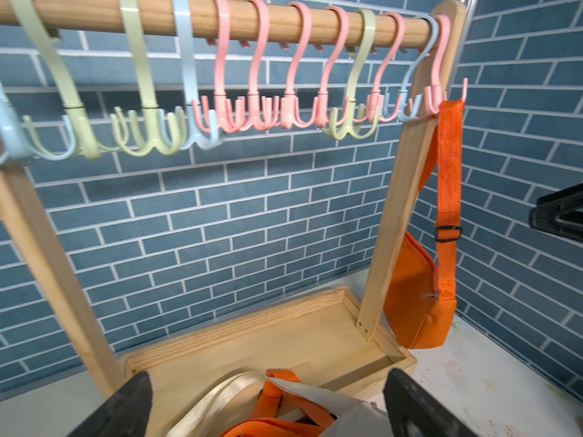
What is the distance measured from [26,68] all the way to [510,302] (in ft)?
3.378

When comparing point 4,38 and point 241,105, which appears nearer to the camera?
point 241,105

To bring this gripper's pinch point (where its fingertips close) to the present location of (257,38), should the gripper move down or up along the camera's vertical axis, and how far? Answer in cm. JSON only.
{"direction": "up", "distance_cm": 22.2}

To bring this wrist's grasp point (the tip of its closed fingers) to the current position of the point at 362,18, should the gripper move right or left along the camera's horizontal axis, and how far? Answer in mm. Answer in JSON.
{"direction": "right", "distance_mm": 84}

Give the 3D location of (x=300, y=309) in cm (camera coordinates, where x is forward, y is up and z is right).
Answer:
(62.1, -22.1, 2.0)

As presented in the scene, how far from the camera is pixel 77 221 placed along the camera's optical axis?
0.390 metres

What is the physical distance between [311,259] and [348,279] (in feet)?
0.449

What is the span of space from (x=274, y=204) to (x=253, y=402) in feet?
1.266

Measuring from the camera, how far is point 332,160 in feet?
2.054

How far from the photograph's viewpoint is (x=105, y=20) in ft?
0.640

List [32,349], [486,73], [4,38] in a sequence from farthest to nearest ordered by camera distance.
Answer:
1. [486,73]
2. [32,349]
3. [4,38]

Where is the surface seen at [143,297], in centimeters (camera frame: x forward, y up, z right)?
(49.9, -16.2, -32.5)

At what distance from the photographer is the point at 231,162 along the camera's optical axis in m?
0.489

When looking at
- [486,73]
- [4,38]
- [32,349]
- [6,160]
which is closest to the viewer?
[6,160]

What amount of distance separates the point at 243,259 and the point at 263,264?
6.3 cm

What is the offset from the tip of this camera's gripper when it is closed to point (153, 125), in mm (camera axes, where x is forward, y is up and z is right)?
(151, 144, -132)

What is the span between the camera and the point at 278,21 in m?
0.250

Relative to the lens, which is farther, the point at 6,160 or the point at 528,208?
the point at 528,208

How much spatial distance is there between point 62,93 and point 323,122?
0.866 ft

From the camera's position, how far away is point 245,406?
43.6 centimetres

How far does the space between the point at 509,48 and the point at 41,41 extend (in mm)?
789

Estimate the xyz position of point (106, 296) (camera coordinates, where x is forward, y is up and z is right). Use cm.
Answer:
(45.9, -14.9, -37.7)

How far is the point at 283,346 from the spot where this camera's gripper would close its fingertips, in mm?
504

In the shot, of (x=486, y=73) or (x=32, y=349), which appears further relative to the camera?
(x=486, y=73)

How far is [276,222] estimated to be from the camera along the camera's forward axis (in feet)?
2.005

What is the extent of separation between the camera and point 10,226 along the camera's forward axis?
206mm

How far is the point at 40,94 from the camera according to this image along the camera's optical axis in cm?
31.8
